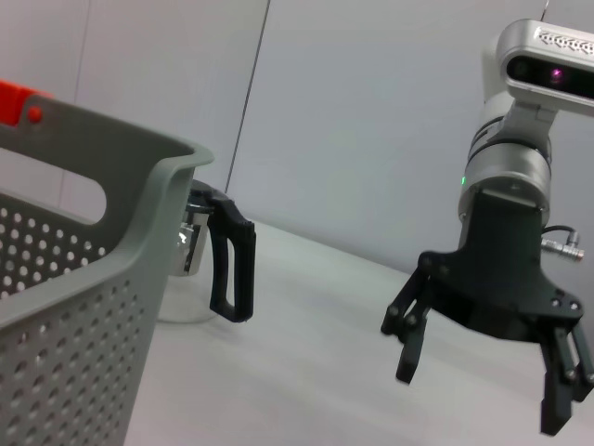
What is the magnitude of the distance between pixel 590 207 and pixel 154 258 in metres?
0.710

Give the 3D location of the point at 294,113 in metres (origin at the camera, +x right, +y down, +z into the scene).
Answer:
(0.006, -0.175, 0.878)

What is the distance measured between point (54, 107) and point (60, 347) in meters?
0.169

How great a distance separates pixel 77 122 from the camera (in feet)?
1.034

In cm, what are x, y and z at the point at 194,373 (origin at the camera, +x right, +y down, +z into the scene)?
(-7.6, 11.5, 44.7)

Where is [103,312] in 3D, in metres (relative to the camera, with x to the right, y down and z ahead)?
(-0.073, 0.033, 0.221)

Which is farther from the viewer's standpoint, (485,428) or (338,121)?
(338,121)

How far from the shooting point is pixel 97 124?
0.311 m

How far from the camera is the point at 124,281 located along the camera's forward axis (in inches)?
9.02

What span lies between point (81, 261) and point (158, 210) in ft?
0.413

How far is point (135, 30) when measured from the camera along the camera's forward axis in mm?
614

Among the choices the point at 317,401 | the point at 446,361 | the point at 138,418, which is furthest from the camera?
the point at 446,361

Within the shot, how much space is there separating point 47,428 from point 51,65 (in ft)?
1.324

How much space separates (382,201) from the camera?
2.861 feet

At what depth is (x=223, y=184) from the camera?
0.930 metres

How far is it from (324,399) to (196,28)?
1.613 ft

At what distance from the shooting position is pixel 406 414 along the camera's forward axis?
0.468 meters

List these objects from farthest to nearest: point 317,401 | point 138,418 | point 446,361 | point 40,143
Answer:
1. point 446,361
2. point 317,401
3. point 138,418
4. point 40,143

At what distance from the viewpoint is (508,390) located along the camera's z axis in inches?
22.10

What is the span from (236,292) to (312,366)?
9.5cm

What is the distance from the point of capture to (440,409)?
0.491 meters

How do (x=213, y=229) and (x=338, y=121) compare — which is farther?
(x=338, y=121)

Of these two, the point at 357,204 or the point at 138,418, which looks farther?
the point at 357,204
